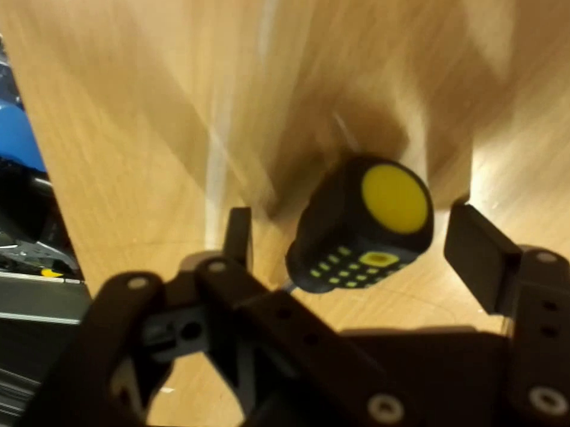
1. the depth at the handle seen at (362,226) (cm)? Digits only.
12.5
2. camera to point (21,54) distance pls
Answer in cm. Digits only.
12.5
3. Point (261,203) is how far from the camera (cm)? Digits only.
16.8
